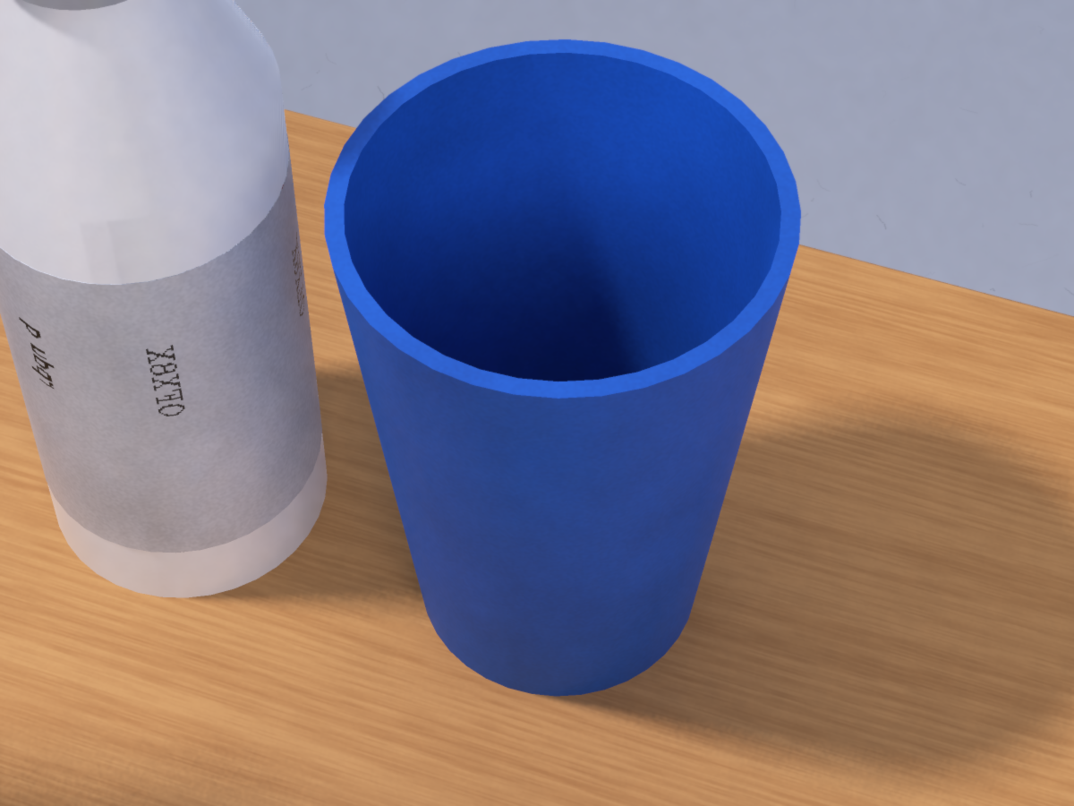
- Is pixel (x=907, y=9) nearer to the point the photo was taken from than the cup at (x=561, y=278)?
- no
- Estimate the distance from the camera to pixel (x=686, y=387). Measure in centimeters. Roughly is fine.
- The scene depth at pixel (x=686, y=387) is 36 centimetres.
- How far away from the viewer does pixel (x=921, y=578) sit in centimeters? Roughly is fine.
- In this image, the depth of pixel (x=921, y=578) is roughly 46 centimetres.
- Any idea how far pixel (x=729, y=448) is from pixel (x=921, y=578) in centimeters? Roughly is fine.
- Going straight from pixel (x=729, y=448) to pixel (x=921, y=578) covers 8 centimetres.
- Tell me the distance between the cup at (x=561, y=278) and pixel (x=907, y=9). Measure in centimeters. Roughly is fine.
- The straight-line distance between the cup at (x=561, y=278) and pixel (x=907, y=9) is 109 centimetres.
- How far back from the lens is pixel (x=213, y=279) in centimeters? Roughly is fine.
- From where the picture was taken, pixel (x=213, y=279) is about 39 centimetres away.
